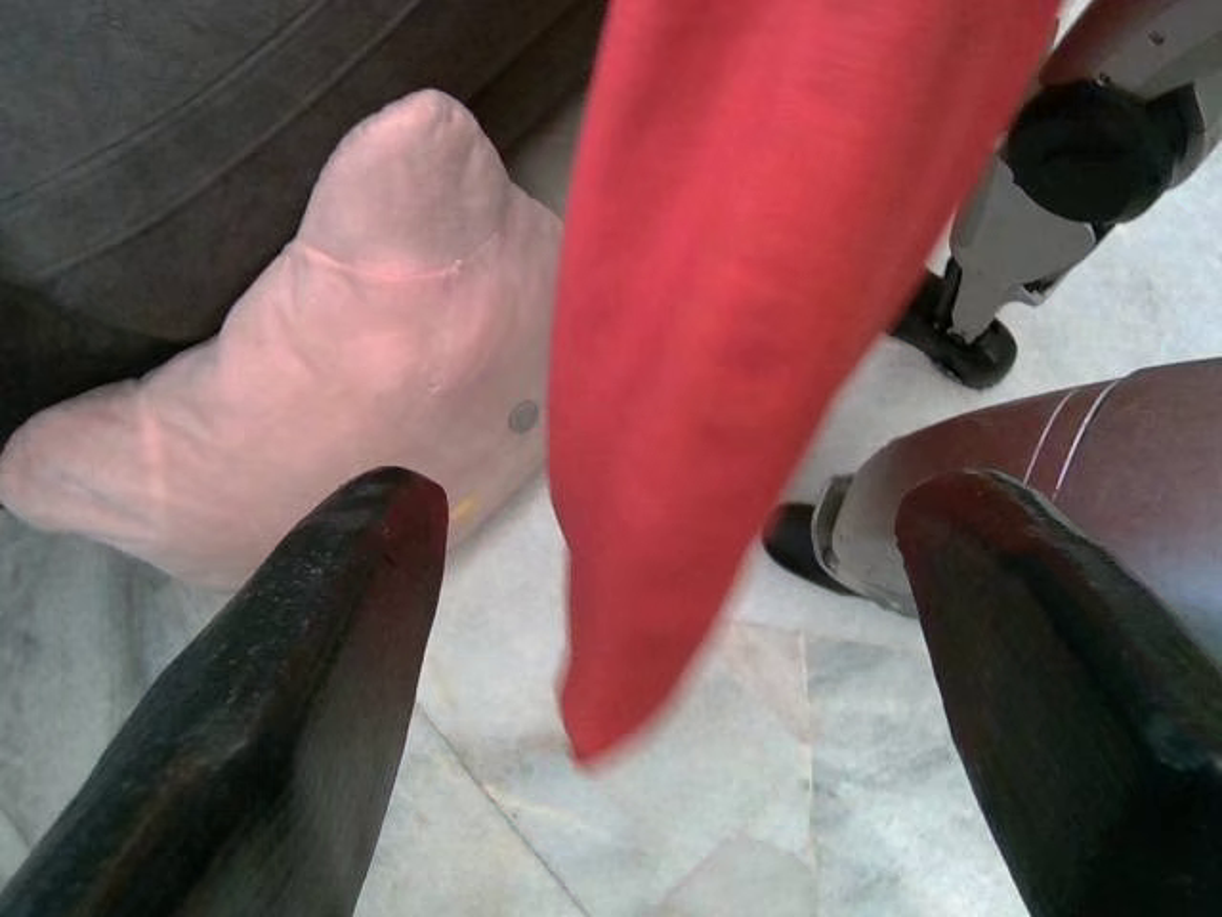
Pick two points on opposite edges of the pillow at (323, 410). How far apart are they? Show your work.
Real size: about 39.6 cm
Endpoints: (153, 563), (547, 210)
Size in pixels = sqrt((547 - 153)^2 + (563 - 210)^2) = 529 px
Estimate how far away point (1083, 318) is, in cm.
72.2
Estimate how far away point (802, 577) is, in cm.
73.0
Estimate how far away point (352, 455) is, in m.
0.552
